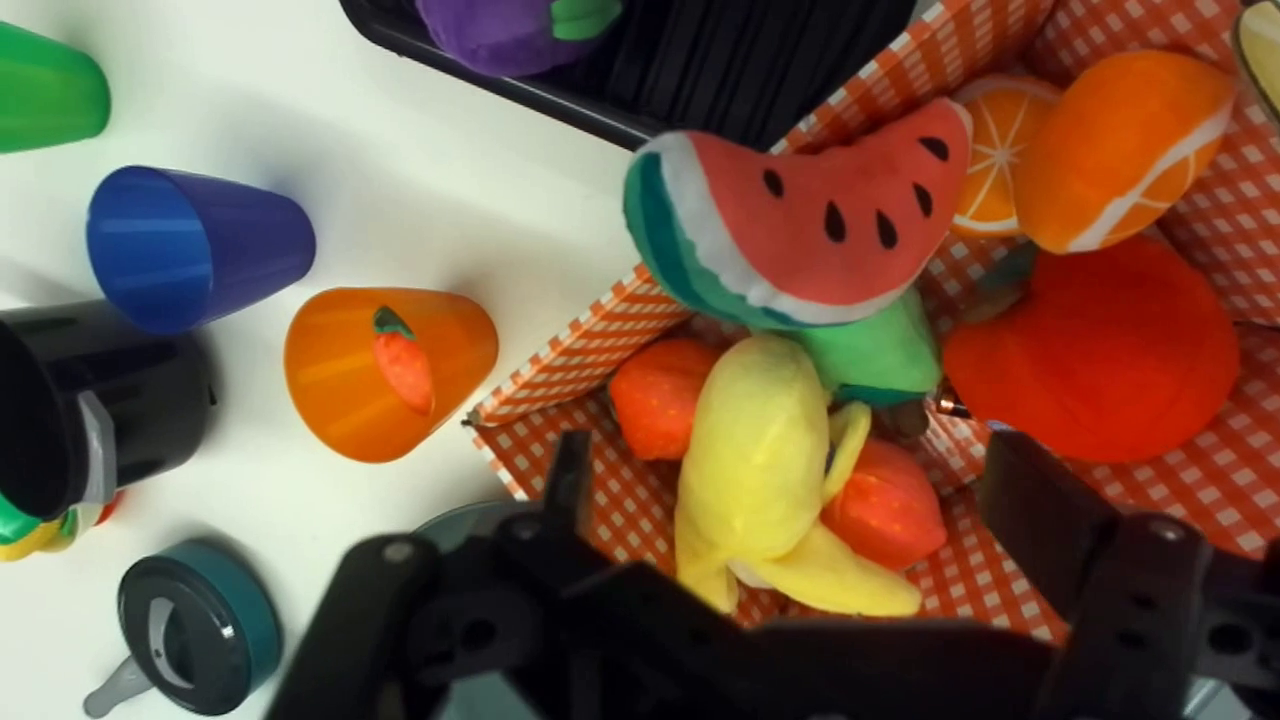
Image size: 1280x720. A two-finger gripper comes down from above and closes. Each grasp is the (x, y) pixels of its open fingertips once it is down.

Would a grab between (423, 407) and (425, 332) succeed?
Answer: No

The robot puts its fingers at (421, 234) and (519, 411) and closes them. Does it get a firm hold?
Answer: No

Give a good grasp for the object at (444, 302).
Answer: [[395, 267], [463, 433]]

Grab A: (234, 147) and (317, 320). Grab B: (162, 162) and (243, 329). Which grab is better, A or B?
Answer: B

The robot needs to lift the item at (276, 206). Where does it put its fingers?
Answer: [[180, 153], [220, 334]]

